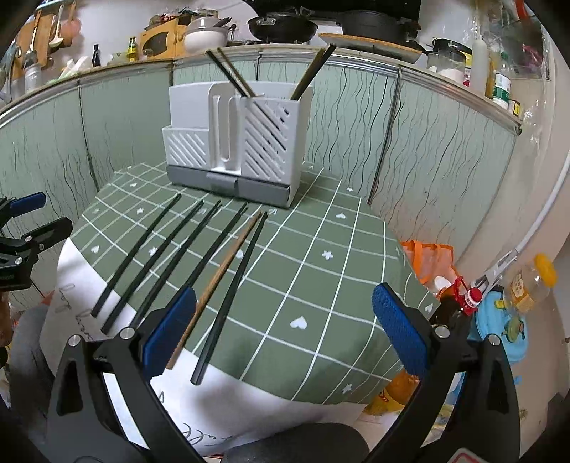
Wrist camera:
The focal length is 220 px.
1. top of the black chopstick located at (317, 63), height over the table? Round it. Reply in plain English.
Its top is 23 centimeters up.
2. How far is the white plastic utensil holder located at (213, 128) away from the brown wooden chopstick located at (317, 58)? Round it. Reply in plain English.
approx 19 centimeters
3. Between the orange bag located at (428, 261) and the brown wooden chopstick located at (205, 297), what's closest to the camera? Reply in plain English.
The closer one is the brown wooden chopstick.
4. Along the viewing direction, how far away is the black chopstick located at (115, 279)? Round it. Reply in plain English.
Maybe 20 centimeters.
